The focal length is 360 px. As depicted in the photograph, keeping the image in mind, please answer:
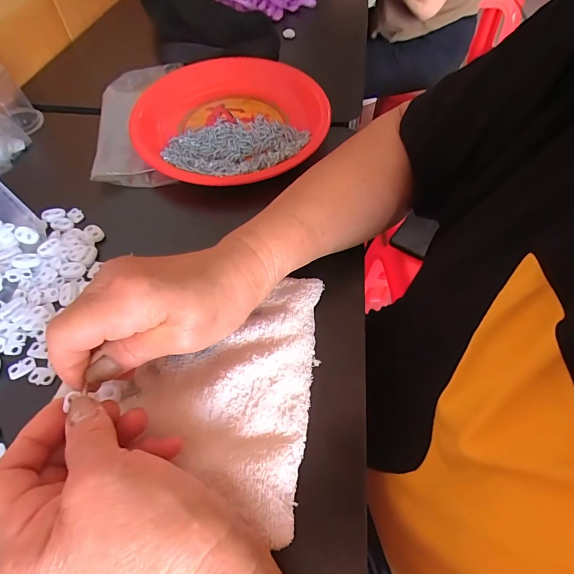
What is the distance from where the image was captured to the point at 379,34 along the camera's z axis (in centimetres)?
103.6

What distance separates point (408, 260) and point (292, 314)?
1.537 feet

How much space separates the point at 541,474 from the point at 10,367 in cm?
34.5

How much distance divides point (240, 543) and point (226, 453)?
0.222 ft

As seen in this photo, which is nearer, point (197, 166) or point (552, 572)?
point (552, 572)

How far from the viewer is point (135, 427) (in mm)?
213

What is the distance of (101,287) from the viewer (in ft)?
0.623

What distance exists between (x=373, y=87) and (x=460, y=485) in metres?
1.092

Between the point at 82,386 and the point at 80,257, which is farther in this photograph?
the point at 80,257

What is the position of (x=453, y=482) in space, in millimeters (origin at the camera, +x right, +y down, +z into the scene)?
(93, 109, 202)

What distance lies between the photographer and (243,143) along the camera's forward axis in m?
0.423

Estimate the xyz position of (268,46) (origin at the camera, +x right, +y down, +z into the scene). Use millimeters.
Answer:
(-26, -336, 507)

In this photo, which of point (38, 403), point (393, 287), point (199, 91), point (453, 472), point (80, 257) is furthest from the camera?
point (393, 287)

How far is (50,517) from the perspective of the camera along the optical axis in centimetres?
14.9

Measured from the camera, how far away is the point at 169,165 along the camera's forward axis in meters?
0.386

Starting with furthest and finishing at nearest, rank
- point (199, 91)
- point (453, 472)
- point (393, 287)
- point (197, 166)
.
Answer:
point (393, 287), point (199, 91), point (197, 166), point (453, 472)

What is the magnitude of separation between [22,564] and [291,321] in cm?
18.6

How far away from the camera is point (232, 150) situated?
417 millimetres

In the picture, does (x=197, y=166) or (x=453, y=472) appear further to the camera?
(x=197, y=166)

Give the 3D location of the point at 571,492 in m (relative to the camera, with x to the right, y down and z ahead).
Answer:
(0.118, 0.085, 0.150)

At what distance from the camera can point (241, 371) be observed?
0.814ft

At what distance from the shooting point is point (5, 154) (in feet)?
1.386

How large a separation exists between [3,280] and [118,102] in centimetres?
30.9
